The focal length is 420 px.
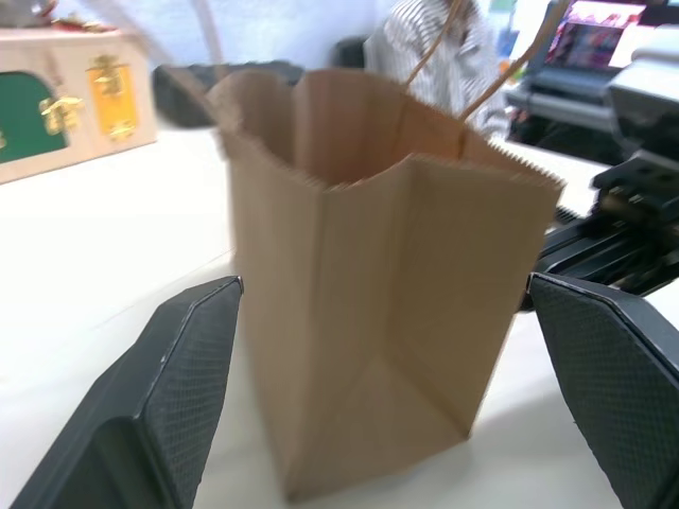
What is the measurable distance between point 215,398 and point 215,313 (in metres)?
0.02

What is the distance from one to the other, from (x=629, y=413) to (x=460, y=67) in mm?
983

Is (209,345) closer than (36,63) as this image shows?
Yes

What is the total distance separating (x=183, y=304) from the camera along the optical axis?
76 millimetres

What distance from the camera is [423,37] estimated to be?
0.87 m

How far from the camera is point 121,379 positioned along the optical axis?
61 mm

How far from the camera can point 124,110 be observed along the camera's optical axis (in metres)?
0.62

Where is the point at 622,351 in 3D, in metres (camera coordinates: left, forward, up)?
(-0.047, 0.069, -0.016)

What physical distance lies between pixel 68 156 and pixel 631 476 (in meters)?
0.69

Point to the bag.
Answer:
(371, 318)

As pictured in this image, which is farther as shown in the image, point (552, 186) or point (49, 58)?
point (49, 58)

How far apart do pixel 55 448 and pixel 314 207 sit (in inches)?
3.20

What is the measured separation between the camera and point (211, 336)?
0.263 ft

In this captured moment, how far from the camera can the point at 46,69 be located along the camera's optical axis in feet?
1.75

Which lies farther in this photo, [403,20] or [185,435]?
[403,20]

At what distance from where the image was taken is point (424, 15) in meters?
0.87

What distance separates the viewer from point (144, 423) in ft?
0.18

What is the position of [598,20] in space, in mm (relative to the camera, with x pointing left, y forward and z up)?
(-639, 1017, 582)
